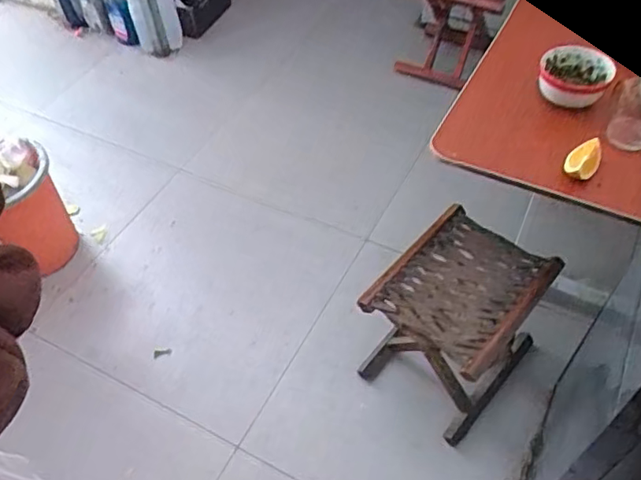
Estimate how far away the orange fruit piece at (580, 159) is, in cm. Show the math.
Edge pixels: (586, 140), (586, 180)
Actual span ≈ 6.6 cm
Apparent span = 180 - 140 = 40 px
Focal length ≈ 590 px
Distance from the camera = focal length · actual span / apparent span = 590 · 6.6 / 40 = 97.3 cm
